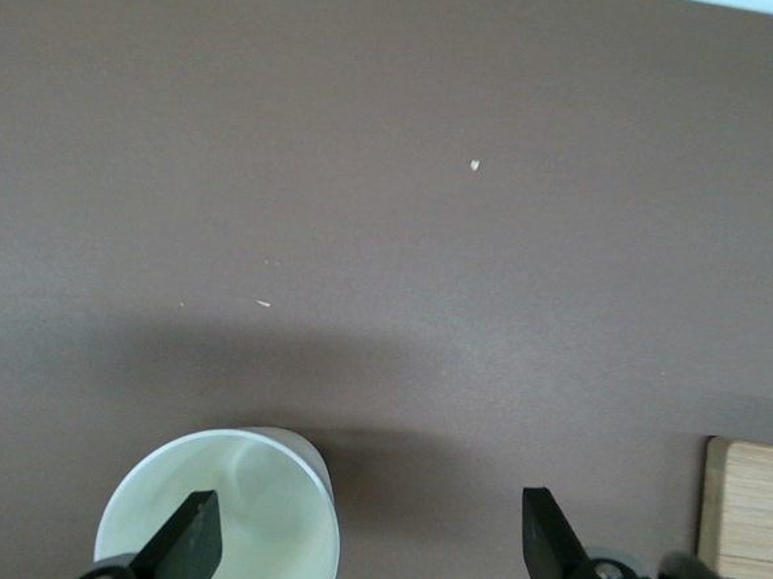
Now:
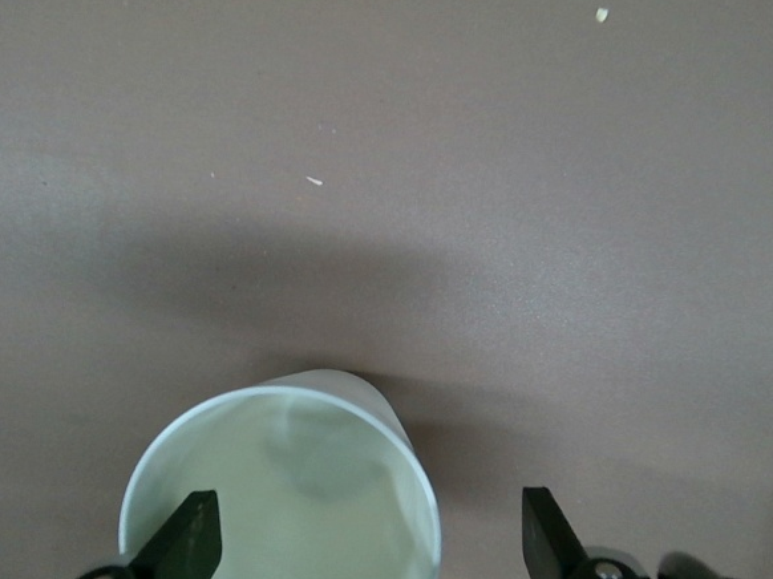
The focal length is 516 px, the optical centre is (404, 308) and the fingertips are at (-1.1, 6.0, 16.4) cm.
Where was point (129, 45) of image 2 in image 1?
[114, 211]
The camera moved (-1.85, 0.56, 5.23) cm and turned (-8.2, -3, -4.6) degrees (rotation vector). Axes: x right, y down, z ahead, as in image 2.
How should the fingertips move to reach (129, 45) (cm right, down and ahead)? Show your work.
Same point in image 1: (114, 211)
Lens distortion: small
Without the rotation = (114, 211) rotated by (8.2, 3, 4.6) degrees = (149, 113)
Parallax in y = 113 - 45 = 68 px
Pixels from centre = 113 - 308 = -195 px
Depth = (focal length * move down - pixels from centre * move ahead) / parallax = (516 * 0.56 - (-195) * 5.23) / 68 = (288.96 - (-1019.85)) / 68 = 1308.81 / 68 = 19.2 cm
Right of the camera ~ -10.3 cm
Down from the camera ~ -9.9 cm
Offset = (right, down, depth) - fingertips = (-10.3, -9.9, 19.2) - (-1.1, 6.0, 16.4) = (-9.2, -15.9, 2.8) cm
Is that point where the fingertips would close? no
